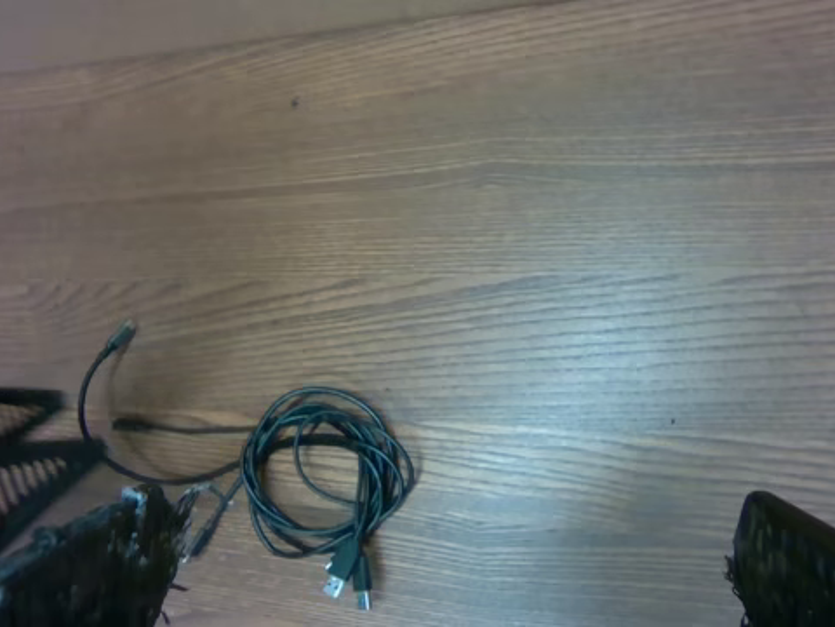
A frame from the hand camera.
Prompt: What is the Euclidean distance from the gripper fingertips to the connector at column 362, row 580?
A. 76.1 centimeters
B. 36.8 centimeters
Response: B.

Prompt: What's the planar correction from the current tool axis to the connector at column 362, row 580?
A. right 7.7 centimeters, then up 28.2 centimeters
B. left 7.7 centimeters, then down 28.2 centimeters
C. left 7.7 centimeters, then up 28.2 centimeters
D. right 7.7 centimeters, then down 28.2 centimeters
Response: B.

